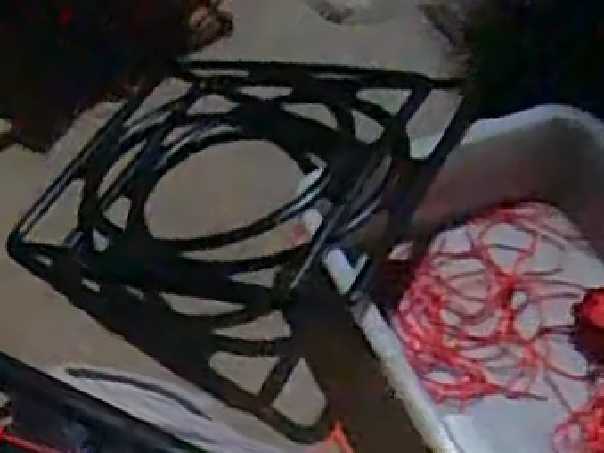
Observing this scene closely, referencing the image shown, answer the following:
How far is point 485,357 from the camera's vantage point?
3.135 feet

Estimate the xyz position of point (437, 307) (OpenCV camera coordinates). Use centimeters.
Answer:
(12.0, 7.4, 98.9)

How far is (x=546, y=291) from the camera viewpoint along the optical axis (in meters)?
1.015

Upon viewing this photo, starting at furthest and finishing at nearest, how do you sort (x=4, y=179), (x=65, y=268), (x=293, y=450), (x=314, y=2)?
(x=314, y=2), (x=4, y=179), (x=65, y=268), (x=293, y=450)

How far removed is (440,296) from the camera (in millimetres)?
997

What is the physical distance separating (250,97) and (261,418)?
367mm

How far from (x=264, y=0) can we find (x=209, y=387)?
57.6 centimetres

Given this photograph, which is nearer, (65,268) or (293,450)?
(293,450)

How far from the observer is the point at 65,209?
1059mm

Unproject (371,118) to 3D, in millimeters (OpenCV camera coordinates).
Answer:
(66, -106, 1068)

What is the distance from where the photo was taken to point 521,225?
1.061m

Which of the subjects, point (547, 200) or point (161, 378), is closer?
point (161, 378)

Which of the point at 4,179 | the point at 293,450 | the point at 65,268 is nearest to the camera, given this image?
the point at 293,450

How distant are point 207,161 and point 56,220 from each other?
0.178 metres

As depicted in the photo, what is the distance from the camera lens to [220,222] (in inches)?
44.95

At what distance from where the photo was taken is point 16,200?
1.141m

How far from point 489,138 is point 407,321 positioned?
0.204 m

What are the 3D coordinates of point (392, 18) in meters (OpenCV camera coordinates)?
(0.107, -0.253, 1.326)

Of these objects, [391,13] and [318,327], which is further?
[391,13]

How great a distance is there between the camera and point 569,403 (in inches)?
36.46

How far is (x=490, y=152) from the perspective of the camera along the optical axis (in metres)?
1.054

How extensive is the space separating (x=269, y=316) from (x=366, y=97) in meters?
0.269

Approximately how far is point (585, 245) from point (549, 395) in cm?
18.6
